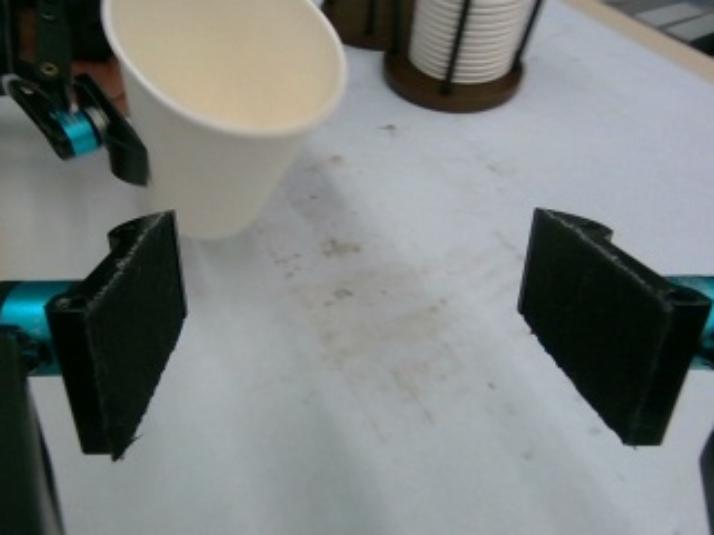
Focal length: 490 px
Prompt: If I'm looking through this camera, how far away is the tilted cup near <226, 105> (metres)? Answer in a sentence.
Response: From where the picture was taken, the tilted cup near <226, 105> is about 0.196 meters away.

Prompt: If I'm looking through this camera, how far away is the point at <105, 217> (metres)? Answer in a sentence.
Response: From where the picture was taken, the point at <105, 217> is about 0.277 meters away.

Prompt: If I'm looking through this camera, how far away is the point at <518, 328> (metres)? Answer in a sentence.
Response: From where the picture was taken, the point at <518, 328> is about 0.244 meters away.

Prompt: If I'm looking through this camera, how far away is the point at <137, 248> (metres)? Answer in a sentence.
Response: From where the picture was taken, the point at <137, 248> is about 0.086 meters away.

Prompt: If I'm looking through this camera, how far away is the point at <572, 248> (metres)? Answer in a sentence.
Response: From where the picture was taken, the point at <572, 248> is about 0.096 meters away.

